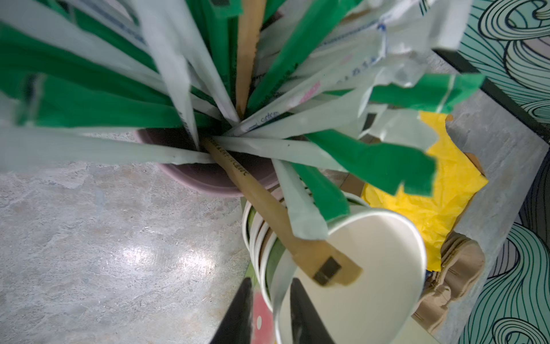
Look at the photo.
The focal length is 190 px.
Prompt: Estimate the camera's range to the point at 59,207.
1: 219 millimeters
2: 451 millimeters
Response: 1

Prompt: Now find how far the point at 293,22 is from the point at 376,21.
1: 63 millimeters
2: 37 millimeters
Response: 2

Prompt: The point at 376,21 or the point at 178,201, which one's closer?
1: the point at 178,201
2: the point at 376,21
Response: 2

Prompt: Give the 3D distance separating the point at 59,207 and the point at 128,317.
1: 78 millimeters
2: 38 millimeters
3: 18 millimeters
4: 163 millimeters
Response: 4

Prompt: Depth check: which is nearer the camera, the point at 437,288 or the point at 128,317?
1: the point at 437,288
2: the point at 128,317
Response: 2

Prompt: Please determine how far apart the point at 178,201 and the point at 437,288 are.
1: 912 millimeters
2: 230 millimeters
3: 458 millimeters
Response: 3

